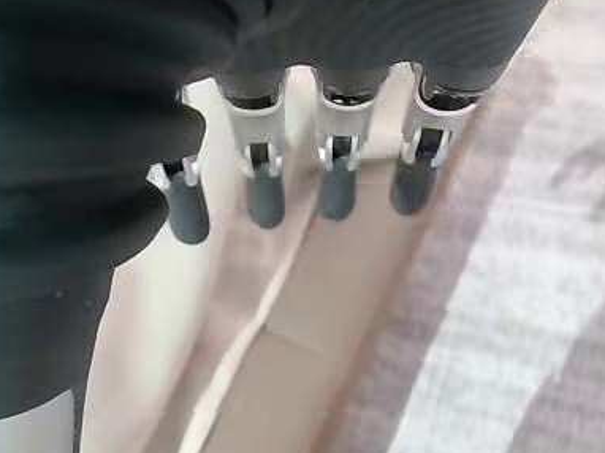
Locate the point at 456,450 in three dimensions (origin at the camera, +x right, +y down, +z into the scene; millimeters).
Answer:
(189, 273, 585)

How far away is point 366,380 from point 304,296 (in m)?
0.259

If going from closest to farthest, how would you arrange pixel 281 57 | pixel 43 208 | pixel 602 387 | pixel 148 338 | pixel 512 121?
1. pixel 43 208
2. pixel 281 57
3. pixel 148 338
4. pixel 602 387
5. pixel 512 121

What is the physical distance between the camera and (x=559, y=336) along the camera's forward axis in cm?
63.4

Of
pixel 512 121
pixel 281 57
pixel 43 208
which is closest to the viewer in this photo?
pixel 43 208

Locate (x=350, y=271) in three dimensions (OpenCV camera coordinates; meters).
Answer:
(0.045, 0.042, 0.466)

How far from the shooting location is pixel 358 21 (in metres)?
0.095

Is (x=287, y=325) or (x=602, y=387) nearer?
(x=287, y=325)

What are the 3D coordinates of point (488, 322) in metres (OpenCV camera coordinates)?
(0.246, 0.127, 0.660)

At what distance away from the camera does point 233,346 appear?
0.403 metres

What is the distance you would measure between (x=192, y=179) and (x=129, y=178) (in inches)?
3.11

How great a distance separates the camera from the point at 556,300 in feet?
2.159

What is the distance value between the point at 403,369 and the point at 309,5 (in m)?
0.617

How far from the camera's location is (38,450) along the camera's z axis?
5.7 centimetres

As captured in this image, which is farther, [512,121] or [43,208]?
[512,121]

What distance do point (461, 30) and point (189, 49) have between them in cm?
6.0

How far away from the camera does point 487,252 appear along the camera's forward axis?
710mm

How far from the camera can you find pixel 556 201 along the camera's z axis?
730 mm

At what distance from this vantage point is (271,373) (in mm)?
413

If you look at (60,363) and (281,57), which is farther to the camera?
(281,57)

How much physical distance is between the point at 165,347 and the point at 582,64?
0.800 metres

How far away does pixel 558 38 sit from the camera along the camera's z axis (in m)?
0.877

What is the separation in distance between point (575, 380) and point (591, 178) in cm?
29.6
